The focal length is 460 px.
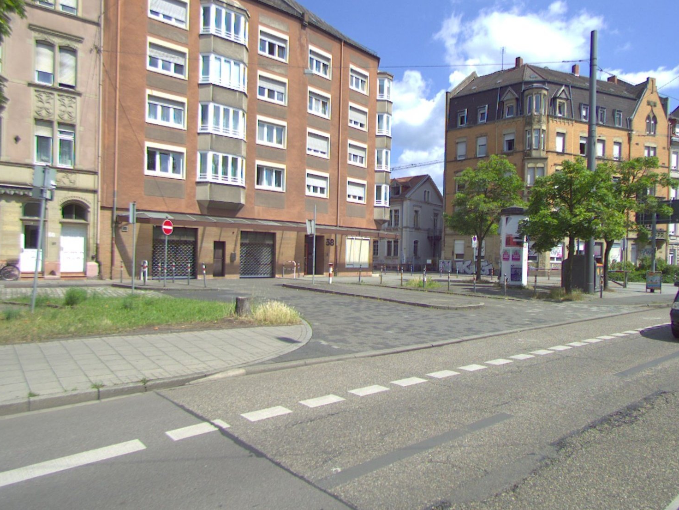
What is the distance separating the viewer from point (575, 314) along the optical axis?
14129 millimetres

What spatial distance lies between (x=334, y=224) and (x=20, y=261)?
1844 cm

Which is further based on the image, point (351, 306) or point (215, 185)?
point (215, 185)

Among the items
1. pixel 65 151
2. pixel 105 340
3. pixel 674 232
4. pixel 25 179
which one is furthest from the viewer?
pixel 674 232

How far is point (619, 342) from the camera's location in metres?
8.98

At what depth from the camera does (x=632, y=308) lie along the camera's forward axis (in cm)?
1608

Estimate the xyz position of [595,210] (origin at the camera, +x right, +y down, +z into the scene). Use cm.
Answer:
(1013, -167, 1794)

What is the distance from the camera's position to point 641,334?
1011 centimetres

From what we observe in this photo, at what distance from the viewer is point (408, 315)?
1298 centimetres

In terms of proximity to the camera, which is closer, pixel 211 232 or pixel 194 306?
pixel 194 306

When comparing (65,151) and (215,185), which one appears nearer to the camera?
(65,151)

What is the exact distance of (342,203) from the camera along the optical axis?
33242mm

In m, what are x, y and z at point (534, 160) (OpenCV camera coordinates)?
(18.45, -8.52, 42.96)

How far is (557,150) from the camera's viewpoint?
43688 millimetres

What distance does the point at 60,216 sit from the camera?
2626 centimetres

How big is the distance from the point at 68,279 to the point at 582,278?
2494 centimetres

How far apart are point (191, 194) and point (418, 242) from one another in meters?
34.4

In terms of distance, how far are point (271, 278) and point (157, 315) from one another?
1813 cm

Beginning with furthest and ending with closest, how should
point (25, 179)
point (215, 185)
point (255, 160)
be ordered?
point (255, 160) > point (215, 185) > point (25, 179)

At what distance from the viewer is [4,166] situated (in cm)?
2086

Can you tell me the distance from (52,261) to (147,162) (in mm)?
8434

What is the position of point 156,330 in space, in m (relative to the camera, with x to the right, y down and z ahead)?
(-3.40, 1.34, 8.57)

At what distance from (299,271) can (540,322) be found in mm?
19329
